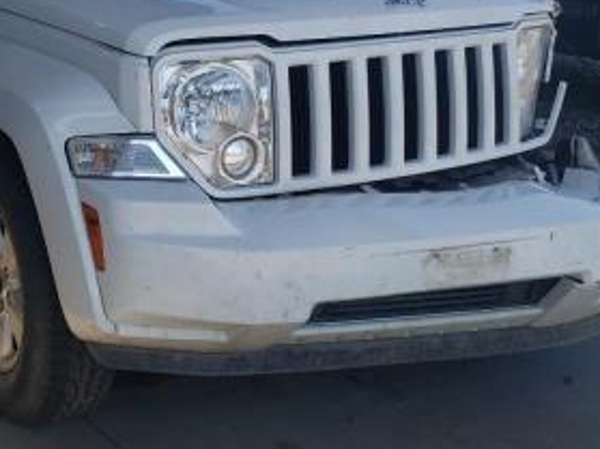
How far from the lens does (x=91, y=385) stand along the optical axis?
332 centimetres

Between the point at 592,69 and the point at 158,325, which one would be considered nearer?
the point at 158,325

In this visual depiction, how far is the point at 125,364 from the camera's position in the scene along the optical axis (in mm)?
3037

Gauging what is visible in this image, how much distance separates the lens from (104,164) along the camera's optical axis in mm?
2920

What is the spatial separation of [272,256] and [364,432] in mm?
978

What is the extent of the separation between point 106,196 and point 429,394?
153 centimetres

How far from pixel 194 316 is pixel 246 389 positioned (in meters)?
1.03

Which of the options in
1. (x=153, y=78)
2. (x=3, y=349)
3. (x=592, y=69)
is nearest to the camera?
(x=153, y=78)

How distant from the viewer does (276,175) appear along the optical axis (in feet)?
9.93

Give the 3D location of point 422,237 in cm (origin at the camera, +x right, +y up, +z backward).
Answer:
(32, -3, -303)

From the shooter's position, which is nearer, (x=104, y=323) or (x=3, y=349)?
(x=104, y=323)

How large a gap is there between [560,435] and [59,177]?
1.78m

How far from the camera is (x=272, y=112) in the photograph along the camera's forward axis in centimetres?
302

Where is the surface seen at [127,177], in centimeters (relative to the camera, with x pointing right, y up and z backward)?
(-44, 12, -290)

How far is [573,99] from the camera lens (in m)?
9.32

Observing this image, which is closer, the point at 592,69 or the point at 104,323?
the point at 104,323

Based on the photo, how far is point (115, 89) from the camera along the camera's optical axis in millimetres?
2951

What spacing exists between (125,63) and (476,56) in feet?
3.63

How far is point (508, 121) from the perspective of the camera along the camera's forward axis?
353 cm

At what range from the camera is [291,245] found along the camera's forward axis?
9.47 feet

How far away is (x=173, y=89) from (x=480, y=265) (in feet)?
3.09

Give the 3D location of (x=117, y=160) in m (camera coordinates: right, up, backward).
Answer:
(-0.47, 0.17, -2.92)

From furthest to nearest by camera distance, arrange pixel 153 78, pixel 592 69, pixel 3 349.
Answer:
pixel 592 69 > pixel 3 349 > pixel 153 78
